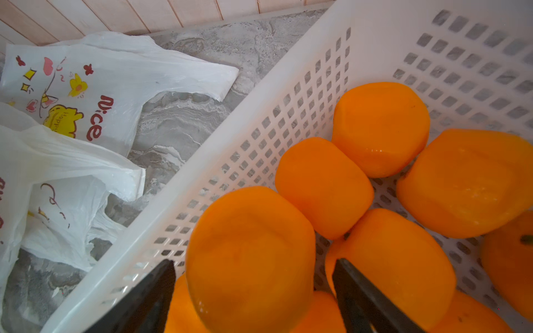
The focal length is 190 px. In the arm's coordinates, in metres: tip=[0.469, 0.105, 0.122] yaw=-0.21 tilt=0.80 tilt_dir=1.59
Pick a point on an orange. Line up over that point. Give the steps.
Orange: pixel (250, 236)
Where the gripper would land: (257, 270)
Gap right in the image ~ -0.002 m
Gap up in the image ~ 0.015 m
Image right, in the arm's axes = (cos(yaw), sin(yaw)) = (cos(-0.21), sin(-0.21)) = (0.978, -0.208)
Image up, in the arm's axes = (-sin(yaw), cos(yaw)) = (0.208, 0.978)
Move = gap right * image right + gap up * image up = -0.002 * (0.978, -0.208) + 0.015 * (0.208, 0.978) = (0.001, 0.015) m
Target = tip + move = (0.469, 0.105) + (0.001, 0.015) = (0.470, 0.120) m
Length of the move = sqrt(0.001**2 + 0.015**2) = 0.015 m
Lined up before moving (within 0.02 m)? 0.015 < 0.02, so yes
